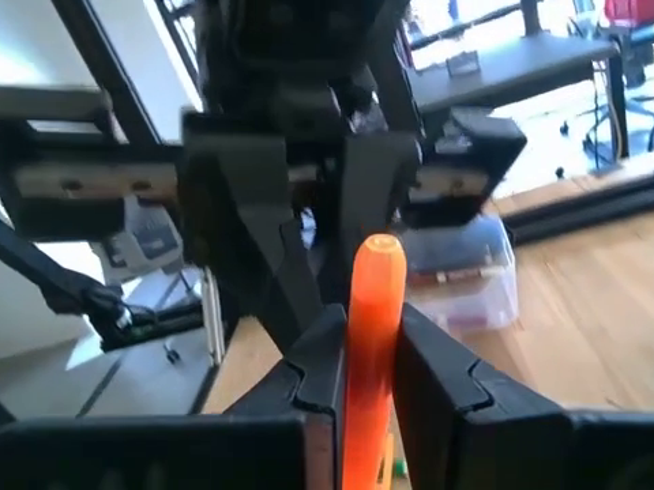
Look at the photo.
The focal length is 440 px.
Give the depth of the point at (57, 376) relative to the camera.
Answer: That's 266.1 centimeters.
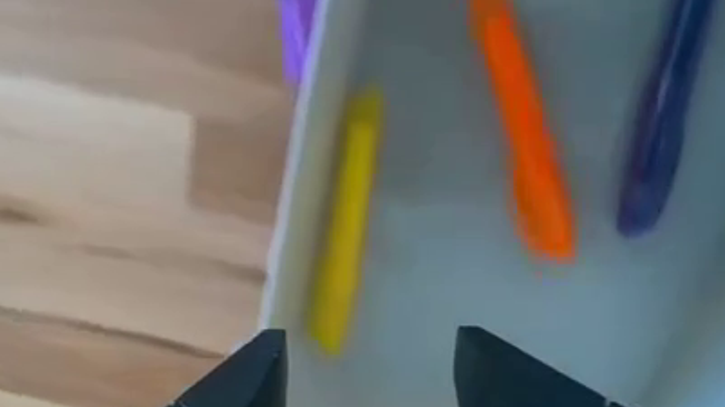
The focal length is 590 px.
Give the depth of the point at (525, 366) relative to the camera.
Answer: That's 8.7 centimeters.
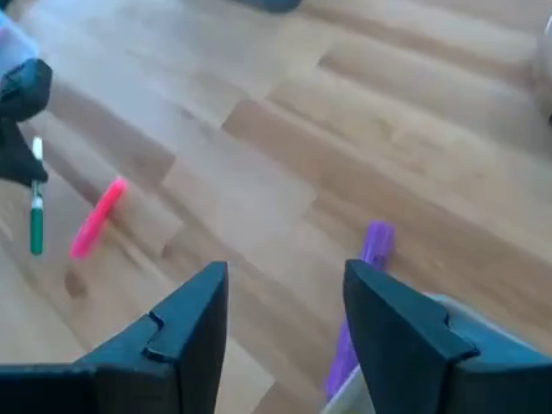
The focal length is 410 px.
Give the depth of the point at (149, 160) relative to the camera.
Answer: That's 39.1 centimeters.
